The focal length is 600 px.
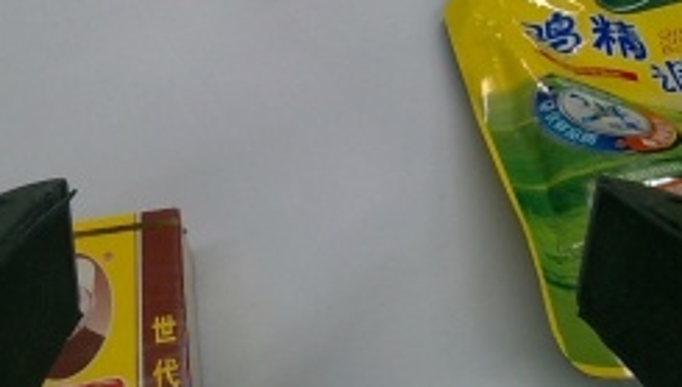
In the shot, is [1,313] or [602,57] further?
[602,57]

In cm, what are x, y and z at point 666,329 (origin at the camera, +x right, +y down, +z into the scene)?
(4.1, 1.7, 8.3)

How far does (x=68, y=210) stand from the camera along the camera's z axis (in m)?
0.09

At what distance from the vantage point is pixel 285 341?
16.3cm

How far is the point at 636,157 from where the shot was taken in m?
0.17

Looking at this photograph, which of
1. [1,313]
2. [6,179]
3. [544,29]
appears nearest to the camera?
[1,313]

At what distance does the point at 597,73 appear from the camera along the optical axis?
0.712 feet

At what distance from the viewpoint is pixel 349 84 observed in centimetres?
22.3

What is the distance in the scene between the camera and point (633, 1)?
248 millimetres

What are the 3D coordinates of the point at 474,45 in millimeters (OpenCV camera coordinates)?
(47, -53, 221)

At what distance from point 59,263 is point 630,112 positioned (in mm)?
173

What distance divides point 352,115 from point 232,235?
6.4 centimetres

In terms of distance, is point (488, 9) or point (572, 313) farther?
point (488, 9)

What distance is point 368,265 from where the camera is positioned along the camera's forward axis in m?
0.18

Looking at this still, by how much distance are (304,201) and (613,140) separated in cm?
8.9

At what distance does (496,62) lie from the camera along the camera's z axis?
212 millimetres

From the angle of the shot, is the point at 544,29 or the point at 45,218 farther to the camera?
the point at 544,29

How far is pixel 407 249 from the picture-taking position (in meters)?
0.18

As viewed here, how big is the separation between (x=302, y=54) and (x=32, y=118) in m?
0.10

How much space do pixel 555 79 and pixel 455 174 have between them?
0.04 m

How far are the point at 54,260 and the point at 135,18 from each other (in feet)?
0.61

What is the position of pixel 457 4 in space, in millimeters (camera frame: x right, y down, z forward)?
(44, -74, 239)

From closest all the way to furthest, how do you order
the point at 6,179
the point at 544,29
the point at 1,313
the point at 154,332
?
the point at 1,313 < the point at 154,332 < the point at 6,179 < the point at 544,29
